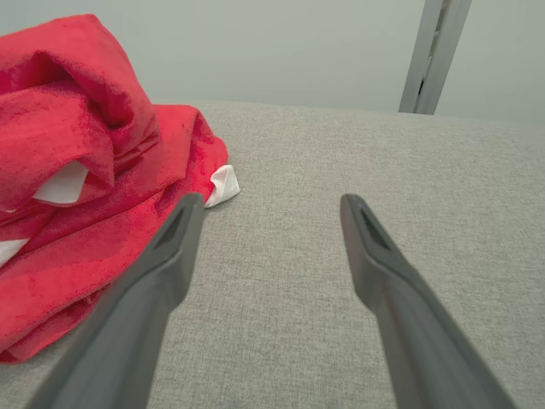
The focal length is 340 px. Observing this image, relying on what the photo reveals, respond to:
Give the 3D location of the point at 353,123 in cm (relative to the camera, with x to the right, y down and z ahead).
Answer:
(9.3, -9.3, 39.1)

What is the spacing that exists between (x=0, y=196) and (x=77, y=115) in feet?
0.17

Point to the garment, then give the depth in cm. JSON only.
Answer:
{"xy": [45, 176], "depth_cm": 15.1}

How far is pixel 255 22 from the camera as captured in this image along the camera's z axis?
0.63 metres

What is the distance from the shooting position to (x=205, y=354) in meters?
0.18

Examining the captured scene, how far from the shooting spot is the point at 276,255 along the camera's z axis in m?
0.23

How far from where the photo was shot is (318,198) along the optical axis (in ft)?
0.90

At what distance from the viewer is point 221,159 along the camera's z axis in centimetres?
27.8

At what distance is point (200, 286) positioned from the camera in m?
0.21

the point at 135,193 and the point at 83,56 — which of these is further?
the point at 135,193

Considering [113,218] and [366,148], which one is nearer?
[113,218]

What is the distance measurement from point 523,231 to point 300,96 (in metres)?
0.54

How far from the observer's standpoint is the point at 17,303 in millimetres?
164

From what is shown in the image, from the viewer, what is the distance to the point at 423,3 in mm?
587

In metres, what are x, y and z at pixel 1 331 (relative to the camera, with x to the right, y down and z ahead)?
(-0.128, 0.060, 0.156)

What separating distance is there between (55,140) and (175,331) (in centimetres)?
11.7

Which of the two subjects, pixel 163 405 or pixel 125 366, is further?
pixel 163 405

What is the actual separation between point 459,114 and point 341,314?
2.168ft
